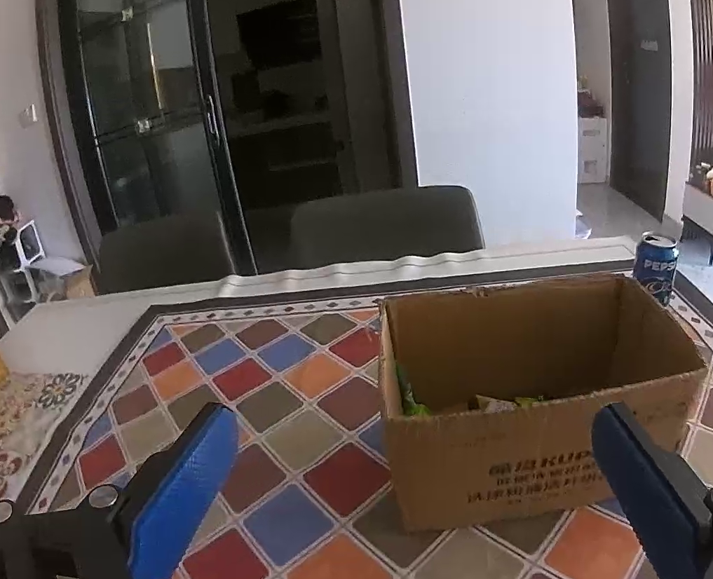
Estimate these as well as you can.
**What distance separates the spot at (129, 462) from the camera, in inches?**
The spot at (129, 462) sits about 17.3 in away.

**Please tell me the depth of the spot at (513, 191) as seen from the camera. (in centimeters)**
Its depth is about 146.6 cm.

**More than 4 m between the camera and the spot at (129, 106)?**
no

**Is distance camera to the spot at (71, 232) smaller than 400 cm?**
yes

